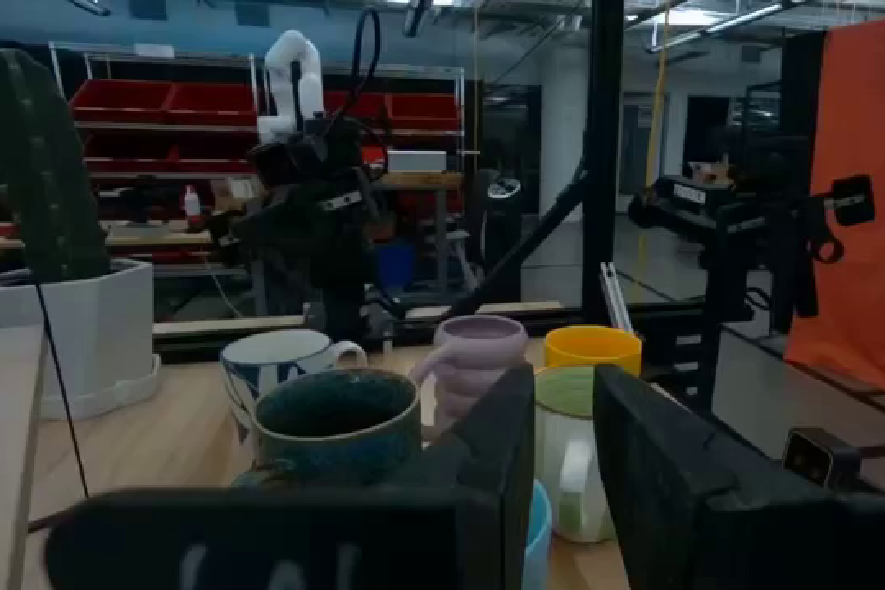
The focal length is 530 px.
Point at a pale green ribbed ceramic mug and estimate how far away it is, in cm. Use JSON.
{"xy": [564, 459], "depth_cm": 33.3}
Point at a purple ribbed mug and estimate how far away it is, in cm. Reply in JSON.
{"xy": [499, 349], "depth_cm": 45.7}
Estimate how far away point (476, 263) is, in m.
3.173
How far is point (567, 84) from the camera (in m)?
4.918
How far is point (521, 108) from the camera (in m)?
4.938
